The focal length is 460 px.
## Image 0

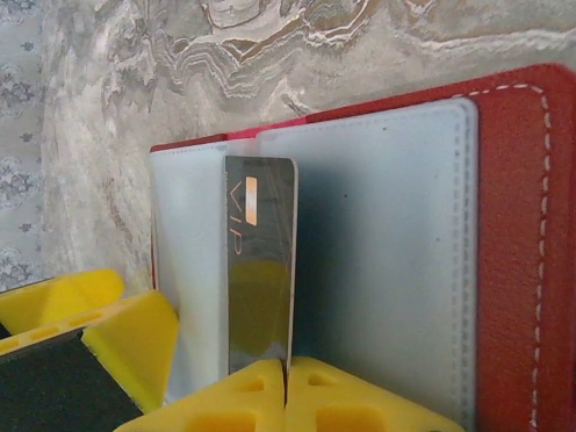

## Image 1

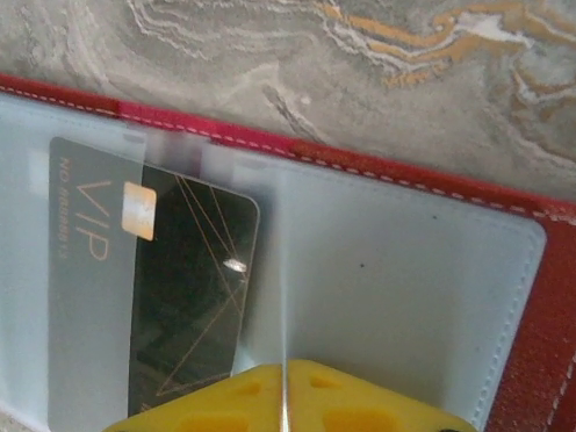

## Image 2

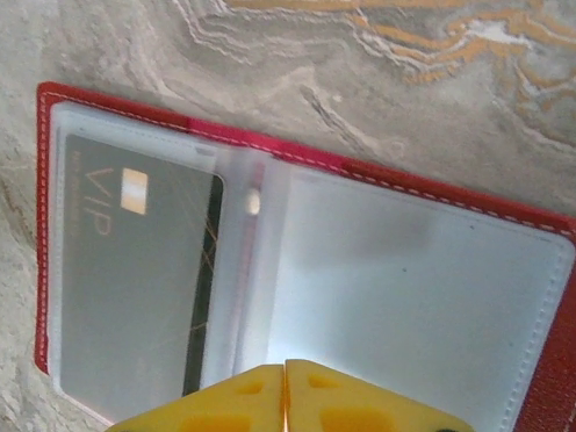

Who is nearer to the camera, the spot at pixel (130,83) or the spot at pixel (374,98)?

The spot at pixel (374,98).

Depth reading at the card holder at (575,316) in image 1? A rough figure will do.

73mm.

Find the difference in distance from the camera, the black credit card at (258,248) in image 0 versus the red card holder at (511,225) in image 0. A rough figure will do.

31mm.

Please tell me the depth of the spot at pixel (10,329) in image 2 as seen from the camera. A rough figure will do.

183mm.

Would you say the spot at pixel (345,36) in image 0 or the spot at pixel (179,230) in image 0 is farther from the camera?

The spot at pixel (179,230) in image 0.

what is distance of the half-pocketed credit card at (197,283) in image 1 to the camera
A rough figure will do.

100mm.

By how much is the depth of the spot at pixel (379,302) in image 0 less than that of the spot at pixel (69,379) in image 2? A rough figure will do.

77mm.

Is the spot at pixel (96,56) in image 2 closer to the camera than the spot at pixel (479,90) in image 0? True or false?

False.

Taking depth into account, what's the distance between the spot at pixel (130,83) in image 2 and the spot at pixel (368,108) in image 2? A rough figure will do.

70mm.

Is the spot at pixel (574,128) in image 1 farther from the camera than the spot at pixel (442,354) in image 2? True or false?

False.

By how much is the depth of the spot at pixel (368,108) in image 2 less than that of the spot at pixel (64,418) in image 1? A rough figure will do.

36mm.

